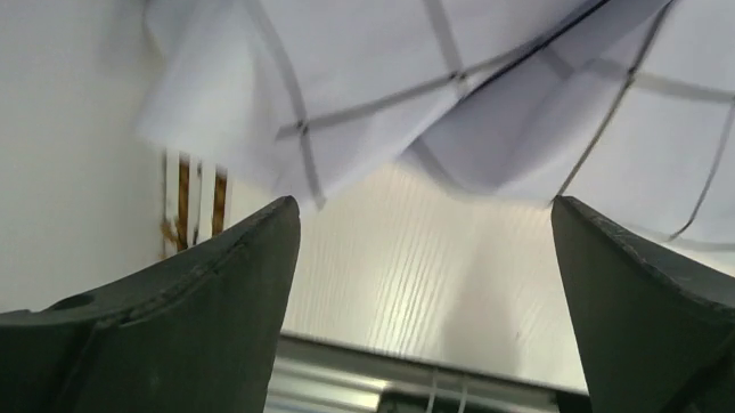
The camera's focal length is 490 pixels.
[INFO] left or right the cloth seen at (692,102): right
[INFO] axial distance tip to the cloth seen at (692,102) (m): 0.073
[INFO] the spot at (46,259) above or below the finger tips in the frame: below
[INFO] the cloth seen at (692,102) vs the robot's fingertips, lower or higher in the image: higher
